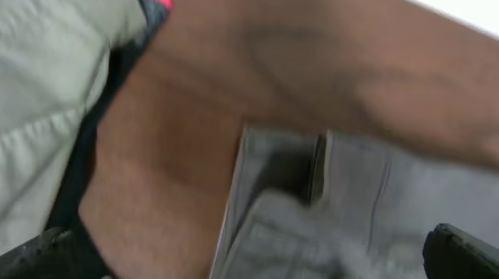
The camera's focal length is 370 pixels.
Is the grey cloth at <319, 258> within a radius of 390 mm around the gripper fingertips?
a. No
b. Yes

b

